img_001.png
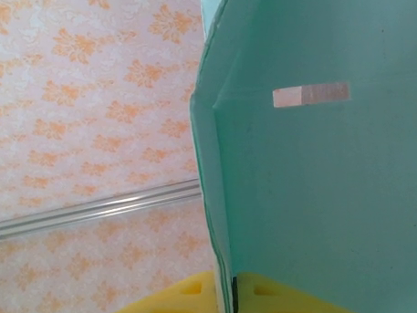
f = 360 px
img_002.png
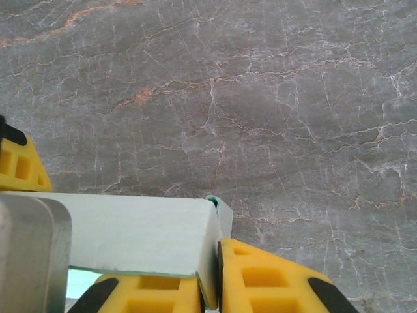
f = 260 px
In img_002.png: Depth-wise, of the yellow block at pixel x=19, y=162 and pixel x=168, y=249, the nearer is pixel x=168, y=249.
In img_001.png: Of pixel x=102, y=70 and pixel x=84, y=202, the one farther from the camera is pixel x=84, y=202.
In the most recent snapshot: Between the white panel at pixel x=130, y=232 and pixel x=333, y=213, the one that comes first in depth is the white panel at pixel x=130, y=232.
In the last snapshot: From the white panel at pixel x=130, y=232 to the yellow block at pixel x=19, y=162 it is 3.2 inches.
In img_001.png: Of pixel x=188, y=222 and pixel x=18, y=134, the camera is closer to pixel x=18, y=134.
